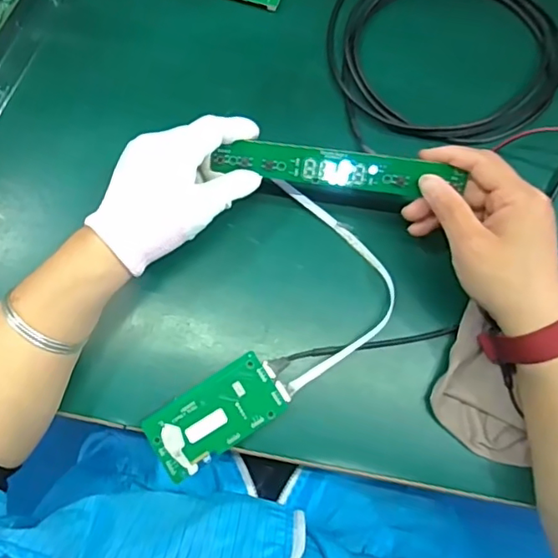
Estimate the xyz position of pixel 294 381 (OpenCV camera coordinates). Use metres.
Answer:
(0.010, 0.072, 0.409)

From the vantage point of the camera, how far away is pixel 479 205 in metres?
0.385

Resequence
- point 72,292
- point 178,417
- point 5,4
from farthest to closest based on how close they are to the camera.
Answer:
point 5,4 → point 178,417 → point 72,292

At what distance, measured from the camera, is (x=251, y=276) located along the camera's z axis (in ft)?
1.407

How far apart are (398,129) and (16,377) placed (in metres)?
0.342

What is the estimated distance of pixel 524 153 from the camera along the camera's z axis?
462mm

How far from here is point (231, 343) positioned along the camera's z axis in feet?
1.364

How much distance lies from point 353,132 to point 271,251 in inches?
4.77

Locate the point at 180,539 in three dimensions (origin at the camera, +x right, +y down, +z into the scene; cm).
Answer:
(-5.0, 13.0, 28.8)

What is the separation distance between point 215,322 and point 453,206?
0.614ft

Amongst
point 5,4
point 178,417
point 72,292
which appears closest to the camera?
point 72,292

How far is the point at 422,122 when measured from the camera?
1.465 ft

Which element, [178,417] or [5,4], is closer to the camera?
[178,417]

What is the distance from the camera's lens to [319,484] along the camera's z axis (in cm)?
46.7

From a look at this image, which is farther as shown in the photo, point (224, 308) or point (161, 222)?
point (224, 308)

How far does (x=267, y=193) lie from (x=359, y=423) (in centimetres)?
18.3

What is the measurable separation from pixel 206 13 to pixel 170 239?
233 millimetres

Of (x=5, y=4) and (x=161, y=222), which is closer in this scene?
(x=161, y=222)

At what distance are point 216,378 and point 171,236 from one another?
0.355ft

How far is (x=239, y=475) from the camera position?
17.88 inches

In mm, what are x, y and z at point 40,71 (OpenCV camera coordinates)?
(-208, -181, 444)

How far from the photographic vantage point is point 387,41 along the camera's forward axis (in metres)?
0.463

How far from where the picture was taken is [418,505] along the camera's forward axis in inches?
20.68
